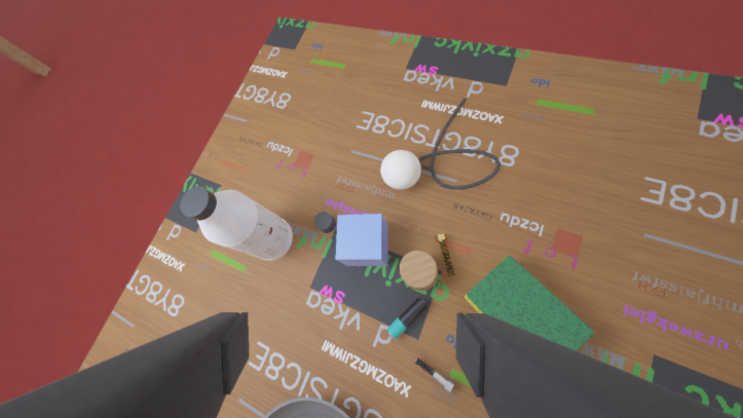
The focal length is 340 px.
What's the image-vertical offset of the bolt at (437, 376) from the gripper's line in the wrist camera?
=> Down by 16.9 centimetres
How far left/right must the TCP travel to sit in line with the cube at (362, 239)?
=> Right by 1.3 centimetres
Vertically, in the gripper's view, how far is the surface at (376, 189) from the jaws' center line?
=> Up by 1.2 centimetres
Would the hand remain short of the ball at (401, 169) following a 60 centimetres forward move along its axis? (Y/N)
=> N
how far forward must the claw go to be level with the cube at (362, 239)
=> ~27.1 centimetres
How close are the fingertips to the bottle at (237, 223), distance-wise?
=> ~26.4 centimetres
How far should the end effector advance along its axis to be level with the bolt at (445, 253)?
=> ~28.4 centimetres
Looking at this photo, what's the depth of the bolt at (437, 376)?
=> ~34.3 centimetres
